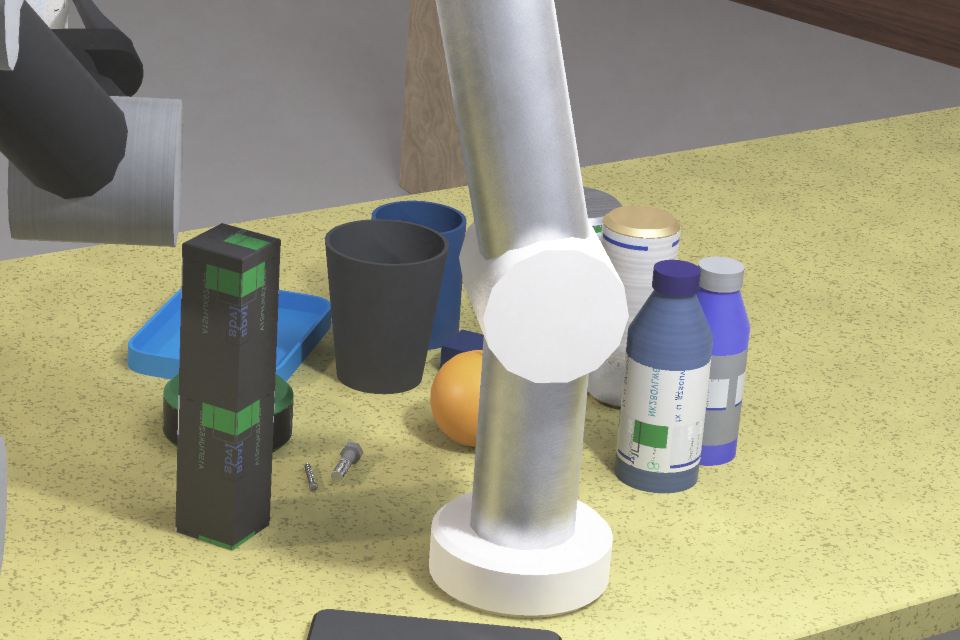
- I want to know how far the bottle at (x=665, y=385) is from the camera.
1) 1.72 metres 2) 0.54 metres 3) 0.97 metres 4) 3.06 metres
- 1)
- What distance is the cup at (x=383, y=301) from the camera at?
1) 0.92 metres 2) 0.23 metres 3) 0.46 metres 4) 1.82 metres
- 4)
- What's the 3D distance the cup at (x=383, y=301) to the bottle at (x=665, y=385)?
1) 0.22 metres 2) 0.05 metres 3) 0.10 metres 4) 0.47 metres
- 1)
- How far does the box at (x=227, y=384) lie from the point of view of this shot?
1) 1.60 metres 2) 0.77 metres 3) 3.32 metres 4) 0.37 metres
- 1)
